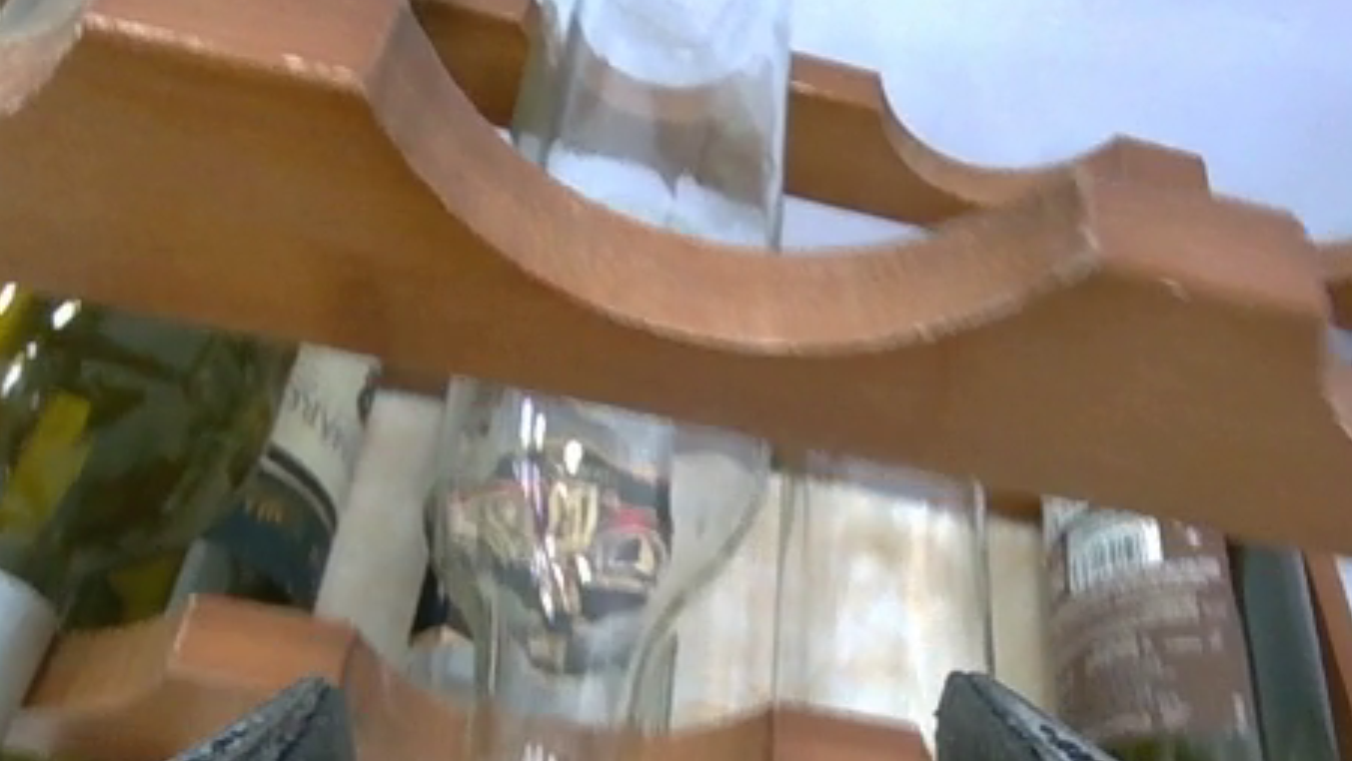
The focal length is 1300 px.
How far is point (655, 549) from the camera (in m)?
0.21
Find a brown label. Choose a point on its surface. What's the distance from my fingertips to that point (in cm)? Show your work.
Where the fingertips would meet: pixel (647, 709), depth ≈ 14.9 cm
Brown label: pixel (1152, 678), depth ≈ 34.9 cm
Forward = object depth − fingertip depth = 34.9 − 14.9 = 20.0 cm
Right of the fingertips ≈ 13.1 cm
Down from the fingertips ≈ 2.0 cm
Total distance = √(forward² + right² + down²) = √(20.0² + 13.1² + 2.0²) = 24.0 cm
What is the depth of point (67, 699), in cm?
20.6
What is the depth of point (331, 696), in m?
0.14
